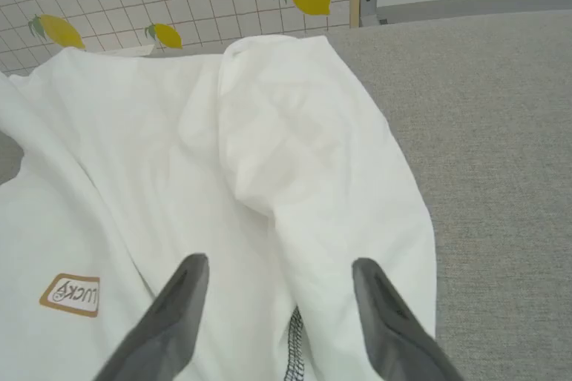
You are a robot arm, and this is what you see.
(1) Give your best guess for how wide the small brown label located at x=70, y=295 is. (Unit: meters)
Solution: about 0.021 meters
